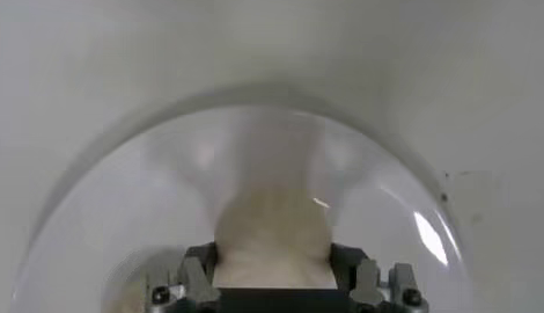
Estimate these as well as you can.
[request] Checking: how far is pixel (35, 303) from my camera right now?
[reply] 23.5 cm
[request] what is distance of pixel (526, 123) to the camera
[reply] 32.4 cm
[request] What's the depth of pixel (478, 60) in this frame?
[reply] 32.3 cm
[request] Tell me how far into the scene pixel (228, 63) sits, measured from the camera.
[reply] 28.9 cm
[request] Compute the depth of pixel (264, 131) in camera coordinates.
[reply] 27.0 cm
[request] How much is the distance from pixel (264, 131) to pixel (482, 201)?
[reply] 18.6 cm
